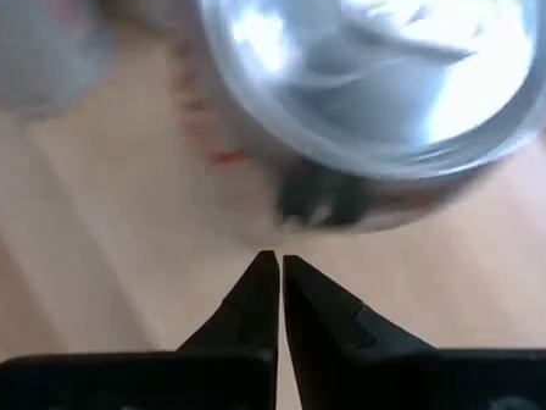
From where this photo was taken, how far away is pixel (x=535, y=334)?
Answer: The z-distance from the camera to pixel (x=535, y=334) is 18.7 centimeters.
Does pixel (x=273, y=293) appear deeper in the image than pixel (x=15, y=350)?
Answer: No
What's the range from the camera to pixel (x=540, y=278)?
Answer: Judging by eye, pixel (x=540, y=278) is 19.3 centimeters from the camera.
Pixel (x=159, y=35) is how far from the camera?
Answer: The image puts pixel (x=159, y=35) at a depth of 17.7 centimeters.
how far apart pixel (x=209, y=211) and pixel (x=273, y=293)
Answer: The segment joining pixel (x=209, y=211) and pixel (x=273, y=293) has a length of 10.0 centimeters.
